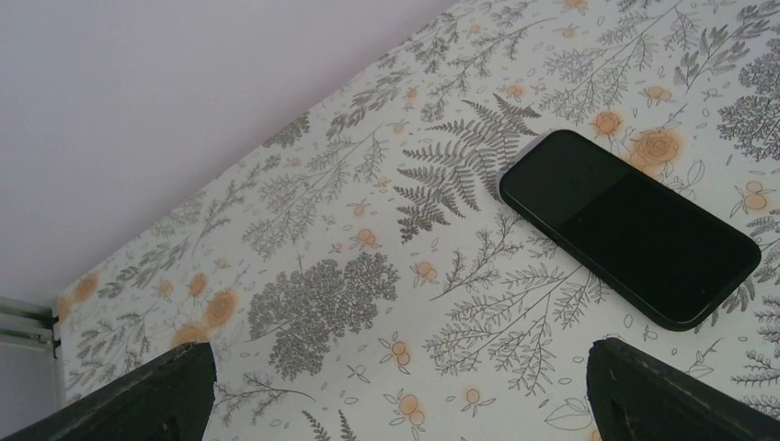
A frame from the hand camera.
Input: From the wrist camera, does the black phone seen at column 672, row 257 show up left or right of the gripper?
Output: right
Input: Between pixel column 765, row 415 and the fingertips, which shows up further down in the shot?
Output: pixel column 765, row 415
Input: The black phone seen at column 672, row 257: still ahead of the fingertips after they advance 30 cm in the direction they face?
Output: no
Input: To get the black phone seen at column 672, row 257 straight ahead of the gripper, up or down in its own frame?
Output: down
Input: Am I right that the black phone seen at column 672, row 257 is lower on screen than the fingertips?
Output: no
